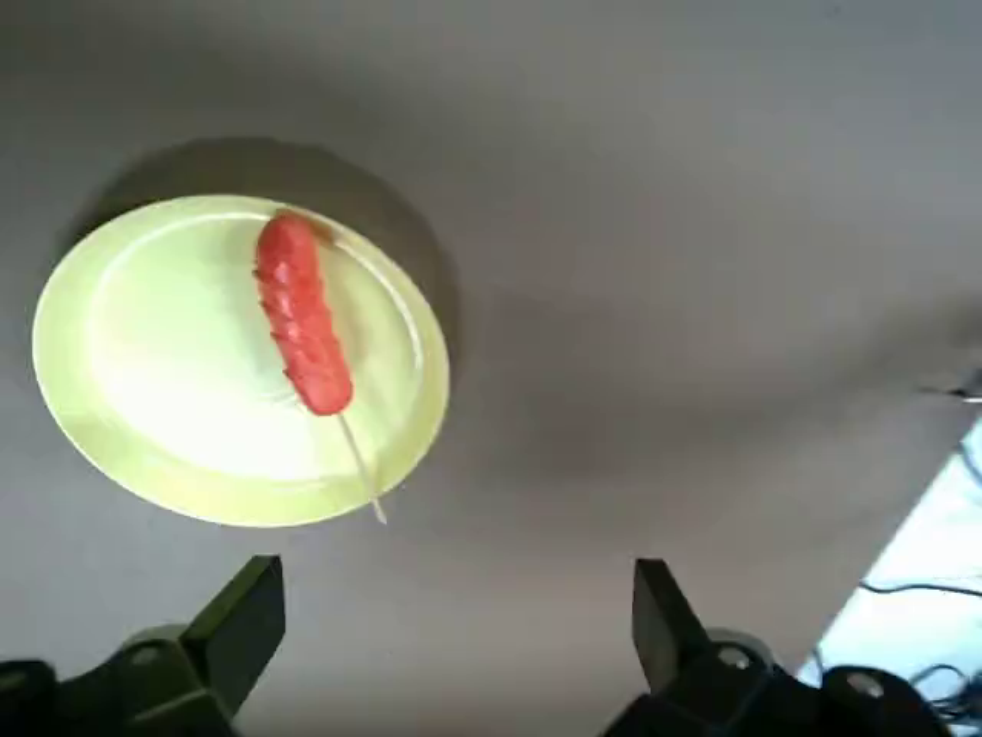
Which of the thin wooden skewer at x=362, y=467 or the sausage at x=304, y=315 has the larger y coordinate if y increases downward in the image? the thin wooden skewer
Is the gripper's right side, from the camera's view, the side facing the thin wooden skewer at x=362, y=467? no
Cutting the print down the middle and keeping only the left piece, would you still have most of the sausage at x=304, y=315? yes
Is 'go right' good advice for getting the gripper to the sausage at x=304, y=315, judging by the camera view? no
